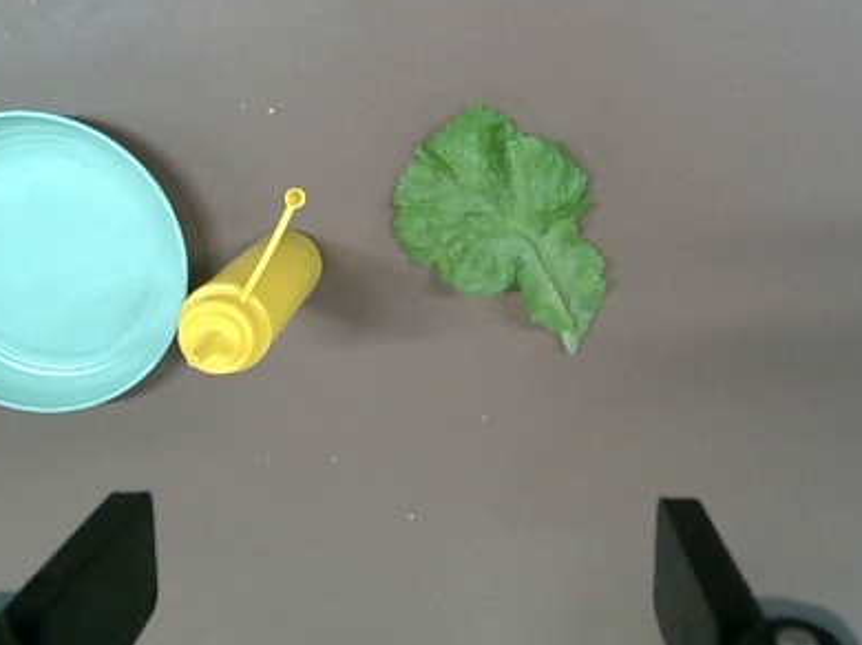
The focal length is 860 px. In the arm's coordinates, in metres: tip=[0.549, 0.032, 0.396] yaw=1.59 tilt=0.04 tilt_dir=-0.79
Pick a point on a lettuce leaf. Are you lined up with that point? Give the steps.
Lettuce leaf: pixel (491, 197)
Going straight down, the gripper lands at: (463, 214)
Error right in the picture ~ 0.018 m
Error up in the picture ~ 0.011 m
Picture right, in the arm's axes = (cos(yaw), sin(yaw)) = (cos(1.59), sin(1.59)) = (-0.019, 1.000)
Picture up, in the arm's axes = (-sin(yaw), cos(yaw)) = (-1.000, -0.019)
Move = error right * picture right + error up * picture up = 0.018 * (-0.019, 1.000) + 0.011 * (-1.000, -0.019) = (-0.011, 0.018) m
New position = tip + move = (0.549, 0.032) + (-0.011, 0.018) = (0.538, 0.050) m
Length of the move = sqrt((-0.011)**2 + 0.018**2) = 0.021 m
Lined up (within 0.02 m)? 0.021 >= 0.02, so no
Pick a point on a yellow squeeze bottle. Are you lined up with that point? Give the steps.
Yellow squeeze bottle: pixel (235, 314)
Going straight down, the gripper lands at: (463, 214)
Error right in the picture ~ -0.108 m
Error up in the picture ~ -0.027 m
Picture right, in the arm's axes = (cos(yaw), sin(yaw)) = (cos(1.59), sin(1.59)) = (-0.019, 1.000)
Picture up, in the arm's axes = (-sin(yaw), cos(yaw)) = (-1.000, -0.019)
Move = error right * picture right + error up * picture up = -0.108 * (-0.019, 1.000) + (-0.027) * (-1.000, -0.019) = (0.029, -0.107) m
New position = tip + move = (0.549, 0.032) + (0.029, -0.107) = (0.578, -0.075) m
Length of the move = sqrt(0.029**2 + (-0.107)**2) = 0.111 m
Lined up (within 0.02 m)? 0.111 >= 0.02, so no
